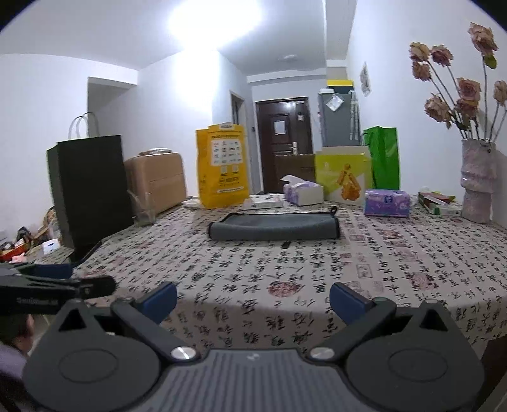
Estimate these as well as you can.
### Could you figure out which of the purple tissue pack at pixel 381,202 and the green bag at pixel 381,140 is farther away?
The more distant is the green bag.

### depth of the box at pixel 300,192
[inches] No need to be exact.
About 30 inches from the camera.

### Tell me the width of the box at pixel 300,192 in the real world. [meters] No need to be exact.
0.09 meters or so.

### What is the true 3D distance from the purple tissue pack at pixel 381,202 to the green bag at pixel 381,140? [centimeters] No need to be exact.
roughly 26 centimeters

